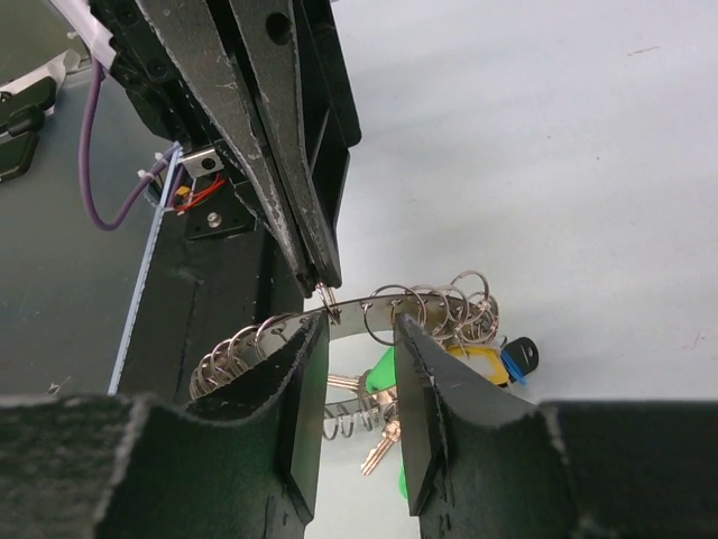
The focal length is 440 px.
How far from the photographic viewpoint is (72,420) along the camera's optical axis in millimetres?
34

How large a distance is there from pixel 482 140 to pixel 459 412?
354 mm

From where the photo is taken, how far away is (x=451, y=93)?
42.2 centimetres

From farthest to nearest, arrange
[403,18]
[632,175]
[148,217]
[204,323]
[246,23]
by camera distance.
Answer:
[403,18]
[148,217]
[204,323]
[632,175]
[246,23]

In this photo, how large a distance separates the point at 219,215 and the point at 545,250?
29.0 cm

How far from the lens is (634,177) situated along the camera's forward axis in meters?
0.323

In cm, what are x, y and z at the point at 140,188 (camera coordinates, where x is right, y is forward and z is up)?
(-24.4, 47.5, 9.2)

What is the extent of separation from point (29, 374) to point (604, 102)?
0.561 m

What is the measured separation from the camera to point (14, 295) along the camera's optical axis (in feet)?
1.507

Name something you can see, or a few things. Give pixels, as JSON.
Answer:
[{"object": "blue tag", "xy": [515, 368]}, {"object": "grey metal hoop", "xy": [381, 307]}]

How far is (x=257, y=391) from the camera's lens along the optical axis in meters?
0.082

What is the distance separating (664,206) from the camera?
30.6cm

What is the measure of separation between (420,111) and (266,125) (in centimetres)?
31.6

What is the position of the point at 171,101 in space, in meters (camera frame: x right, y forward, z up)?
(-0.150, 0.339, 0.133)

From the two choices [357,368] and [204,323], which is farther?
[204,323]

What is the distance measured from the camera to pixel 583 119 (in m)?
0.363

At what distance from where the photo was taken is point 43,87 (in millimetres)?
665

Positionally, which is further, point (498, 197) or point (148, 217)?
point (148, 217)
